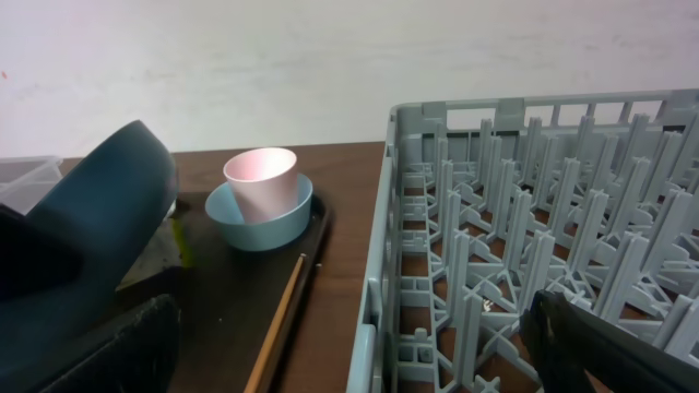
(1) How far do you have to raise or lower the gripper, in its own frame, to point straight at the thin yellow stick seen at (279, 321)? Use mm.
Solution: The TCP, moving up or down in the gripper frame to center on the thin yellow stick seen at (279, 321), needs to go 144 millimetres down.
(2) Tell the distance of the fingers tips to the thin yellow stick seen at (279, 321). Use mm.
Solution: Around 214 millimetres to the thin yellow stick seen at (279, 321).
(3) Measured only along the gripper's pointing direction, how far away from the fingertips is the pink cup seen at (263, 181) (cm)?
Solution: 24.2 centimetres in the pointing direction.
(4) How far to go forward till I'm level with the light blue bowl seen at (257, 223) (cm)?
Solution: That'd be 23.4 centimetres.
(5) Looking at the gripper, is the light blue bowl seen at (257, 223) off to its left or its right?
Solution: For the light blue bowl seen at (257, 223), it's left.
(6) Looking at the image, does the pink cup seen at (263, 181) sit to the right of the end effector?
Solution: no
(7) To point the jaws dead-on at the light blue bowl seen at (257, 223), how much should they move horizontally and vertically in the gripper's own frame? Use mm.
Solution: The alignment correction needed for the light blue bowl seen at (257, 223) in the gripper frame is 90 millimetres left and 99 millimetres down.
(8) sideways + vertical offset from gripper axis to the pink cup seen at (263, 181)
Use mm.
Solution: The in-plane displacement from the gripper axis to the pink cup seen at (263, 181) amounts to 81 millimetres left and 58 millimetres down.
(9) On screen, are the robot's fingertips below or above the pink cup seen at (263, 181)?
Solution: The robot's fingertips appear below the pink cup seen at (263, 181) in the picture.
